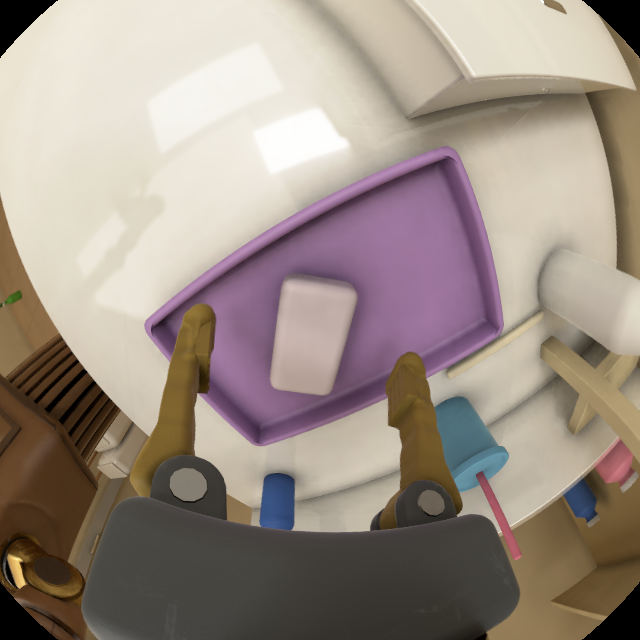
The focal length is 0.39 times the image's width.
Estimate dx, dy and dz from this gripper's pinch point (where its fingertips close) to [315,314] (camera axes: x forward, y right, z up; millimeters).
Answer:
(22, 4, 20)

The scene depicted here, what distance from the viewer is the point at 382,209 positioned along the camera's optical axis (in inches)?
6.07

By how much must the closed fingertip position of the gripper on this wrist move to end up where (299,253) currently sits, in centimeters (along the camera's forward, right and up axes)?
(3.1, -0.7, 6.2)

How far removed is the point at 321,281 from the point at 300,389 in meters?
0.08

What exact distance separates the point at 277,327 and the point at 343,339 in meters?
0.04

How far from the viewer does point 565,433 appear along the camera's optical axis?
0.611 feet

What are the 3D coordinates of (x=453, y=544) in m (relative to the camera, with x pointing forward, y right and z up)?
(0.031, 0.028, -0.047)

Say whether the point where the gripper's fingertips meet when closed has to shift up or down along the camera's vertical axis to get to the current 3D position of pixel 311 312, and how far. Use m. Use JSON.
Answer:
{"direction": "up", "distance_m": 0.022}

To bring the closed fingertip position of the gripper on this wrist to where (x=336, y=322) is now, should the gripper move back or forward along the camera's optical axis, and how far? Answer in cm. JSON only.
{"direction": "forward", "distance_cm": 2.5}

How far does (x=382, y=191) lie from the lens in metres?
0.15

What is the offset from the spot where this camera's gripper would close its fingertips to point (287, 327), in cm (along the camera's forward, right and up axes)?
(2.5, -1.4, 1.2)

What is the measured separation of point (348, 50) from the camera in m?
0.10

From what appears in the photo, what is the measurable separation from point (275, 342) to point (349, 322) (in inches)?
2.05

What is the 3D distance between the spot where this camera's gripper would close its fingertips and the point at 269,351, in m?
0.07

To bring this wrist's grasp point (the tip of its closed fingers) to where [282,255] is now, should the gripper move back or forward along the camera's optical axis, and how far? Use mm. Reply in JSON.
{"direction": "forward", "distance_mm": 31}

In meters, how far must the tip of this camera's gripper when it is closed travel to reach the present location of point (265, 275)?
0.07

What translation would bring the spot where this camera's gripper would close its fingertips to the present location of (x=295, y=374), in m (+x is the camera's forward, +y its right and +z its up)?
(0.041, -0.011, -0.022)

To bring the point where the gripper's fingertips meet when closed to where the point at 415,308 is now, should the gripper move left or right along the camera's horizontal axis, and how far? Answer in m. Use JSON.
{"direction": "right", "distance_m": 0.082}

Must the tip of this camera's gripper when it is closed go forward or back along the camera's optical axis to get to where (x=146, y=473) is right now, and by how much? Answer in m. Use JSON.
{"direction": "back", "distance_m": 0.093}

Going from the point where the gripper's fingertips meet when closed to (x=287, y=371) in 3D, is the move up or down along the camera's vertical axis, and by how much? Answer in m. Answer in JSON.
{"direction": "down", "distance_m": 0.020}
